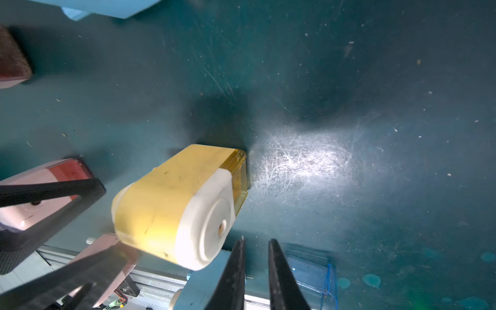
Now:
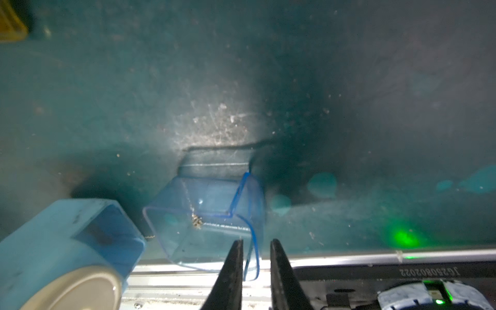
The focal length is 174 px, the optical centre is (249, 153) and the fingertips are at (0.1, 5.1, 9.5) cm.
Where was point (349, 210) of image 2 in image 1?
[387, 297]
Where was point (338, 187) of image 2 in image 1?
[381, 283]
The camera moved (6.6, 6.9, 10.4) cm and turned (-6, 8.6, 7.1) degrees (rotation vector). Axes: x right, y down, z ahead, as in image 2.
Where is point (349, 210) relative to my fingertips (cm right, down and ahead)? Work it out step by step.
In image 1: (387, 297)
Lens distortion: small, but non-square pixels can throw off triangulation
Estimated depth: about 10.5 cm
Right of the camera: about 6.1 cm
Down from the camera: about 3.2 cm
Offset = (right, down, depth) - fingertips = (6.1, 3.2, 10.5) - (0.1, 5.1, 9.5) = (6.0, -1.9, 1.0) cm
Is that point where the fingertips would close? no
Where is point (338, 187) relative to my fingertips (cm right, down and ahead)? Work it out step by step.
In image 1: (381, 283)
Lens distortion: small, but non-square pixels can throw off triangulation
Estimated depth: about 9.8 cm
Right of the camera = (x - centre x) * depth / focal length = (338 - 249) * 9.8 / 174 = 5.0 cm
Down from the camera = (y - centre y) * depth / focal length = (187 - 153) * 9.8 / 174 = 1.9 cm
Offset = (right, down, depth) - fingertips = (5.0, 1.9, 9.8) - (0.1, 5.1, 9.5) = (4.9, -3.2, 0.3) cm
Is that point where the fingertips would close? no
